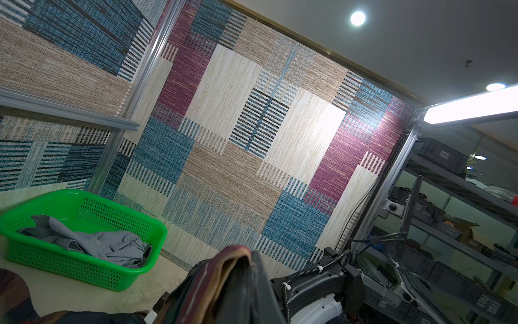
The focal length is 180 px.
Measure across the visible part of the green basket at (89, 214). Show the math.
Actual size: about 27.0 cm
Edge pixels: (68, 276), (92, 194)
Apparent size = sqrt((92 - 68)^2 + (276 - 194)^2) = 85 px
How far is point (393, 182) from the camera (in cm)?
68.3
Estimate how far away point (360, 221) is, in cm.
70.1
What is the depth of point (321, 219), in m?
0.719
